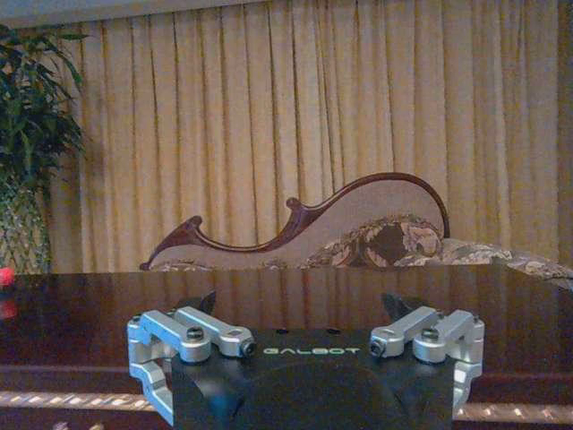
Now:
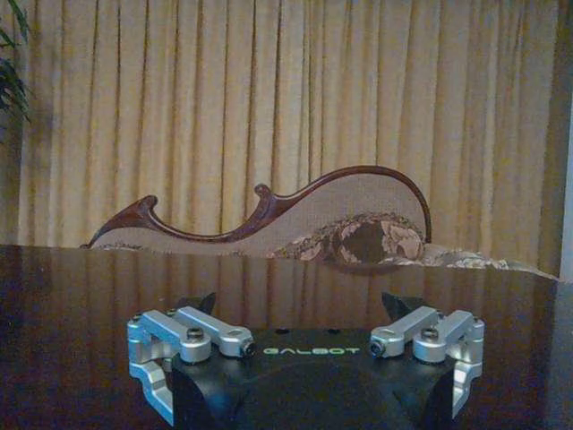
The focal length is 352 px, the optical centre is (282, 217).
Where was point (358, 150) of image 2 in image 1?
[376, 158]
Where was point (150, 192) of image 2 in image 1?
[194, 212]
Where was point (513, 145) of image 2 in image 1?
[525, 137]
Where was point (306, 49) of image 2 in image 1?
[320, 70]
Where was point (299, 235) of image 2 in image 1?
[329, 240]
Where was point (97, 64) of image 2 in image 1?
[136, 104]
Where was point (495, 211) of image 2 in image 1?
[512, 201]
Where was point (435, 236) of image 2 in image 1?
[454, 230]
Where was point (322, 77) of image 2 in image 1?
[337, 93]
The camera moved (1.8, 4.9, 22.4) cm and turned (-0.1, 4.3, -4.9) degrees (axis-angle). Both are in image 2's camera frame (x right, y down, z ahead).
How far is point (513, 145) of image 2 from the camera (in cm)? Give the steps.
Match in image 1: (525, 137)
Lens distortion: small
With the camera's turn undone = (525, 137) rotated by (0.1, -4.3, 4.9) degrees = (494, 159)
Disparity in x = 494 - 513 = -19 px
Pixels from centre = 494 - 282 = 212 px
Depth = (focal length · move right - pixels from centre · move ahead) / disparity = (352 · 1.8 - 212 · 22.4) / (-19) = (633.6 - 4748.8) / (-19) = -4115.2 / (-19) = 216.6 cm
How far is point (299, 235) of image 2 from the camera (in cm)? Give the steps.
Match in image 1: (329, 240)
Lens distortion: small
With the camera's turn undone = (329, 240) rotated by (0.1, -4.3, 4.9) degrees = (300, 242)
Disparity in y = 242 - 235 = 7 px, too small to triangulate
Estimated depth ≈ 158.6 cm
